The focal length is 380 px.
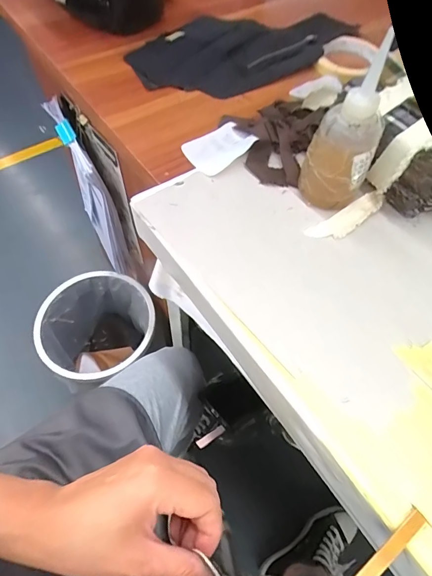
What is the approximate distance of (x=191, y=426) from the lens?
0.619 metres

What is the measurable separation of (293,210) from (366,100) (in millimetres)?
126

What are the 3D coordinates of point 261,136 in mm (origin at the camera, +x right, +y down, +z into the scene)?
(56, -185, 467)

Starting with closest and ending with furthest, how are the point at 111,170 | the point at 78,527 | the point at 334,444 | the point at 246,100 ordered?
1. the point at 78,527
2. the point at 334,444
3. the point at 246,100
4. the point at 111,170

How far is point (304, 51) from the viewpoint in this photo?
1.927 feet

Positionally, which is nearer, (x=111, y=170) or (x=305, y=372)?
(x=305, y=372)

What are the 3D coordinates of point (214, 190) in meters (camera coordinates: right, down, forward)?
(-0.001, -0.109, 0.430)

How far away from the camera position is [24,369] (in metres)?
1.539

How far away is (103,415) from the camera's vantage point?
49.5cm

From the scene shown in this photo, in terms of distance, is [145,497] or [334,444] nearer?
[145,497]

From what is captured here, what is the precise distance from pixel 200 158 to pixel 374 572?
0.424m

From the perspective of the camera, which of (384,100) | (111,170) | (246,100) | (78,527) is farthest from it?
(111,170)

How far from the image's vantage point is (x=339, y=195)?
40.6cm

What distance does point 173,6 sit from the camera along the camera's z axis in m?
0.675

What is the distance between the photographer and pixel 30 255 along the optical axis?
1.481 m

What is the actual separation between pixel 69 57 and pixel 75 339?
25.81 inches

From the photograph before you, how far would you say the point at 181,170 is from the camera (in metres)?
0.459

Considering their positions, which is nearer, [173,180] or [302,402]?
[302,402]

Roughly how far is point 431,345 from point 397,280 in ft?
0.241

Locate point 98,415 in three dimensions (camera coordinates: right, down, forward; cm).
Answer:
(-15.1, 16.5, 49.4)

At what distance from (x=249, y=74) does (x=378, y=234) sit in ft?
1.025

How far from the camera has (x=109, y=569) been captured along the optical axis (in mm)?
224

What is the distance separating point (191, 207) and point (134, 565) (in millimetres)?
317
